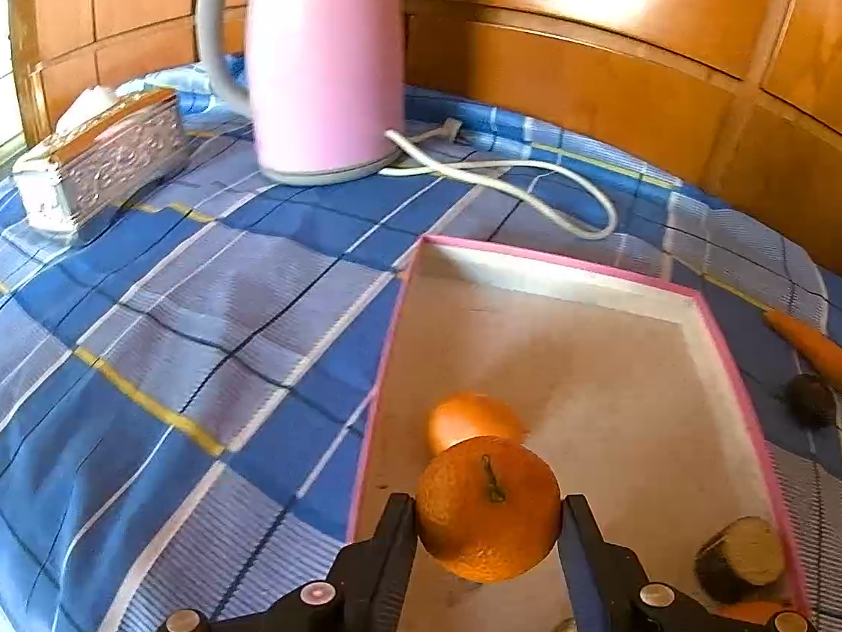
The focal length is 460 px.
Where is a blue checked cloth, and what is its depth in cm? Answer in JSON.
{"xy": [134, 416], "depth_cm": 18.4}
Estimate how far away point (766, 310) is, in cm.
34.2
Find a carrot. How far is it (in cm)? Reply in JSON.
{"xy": [831, 361], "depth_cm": 29.4}
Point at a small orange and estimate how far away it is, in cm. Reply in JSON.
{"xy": [487, 499], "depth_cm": 10.3}
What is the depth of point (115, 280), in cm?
25.1
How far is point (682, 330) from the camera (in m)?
0.289
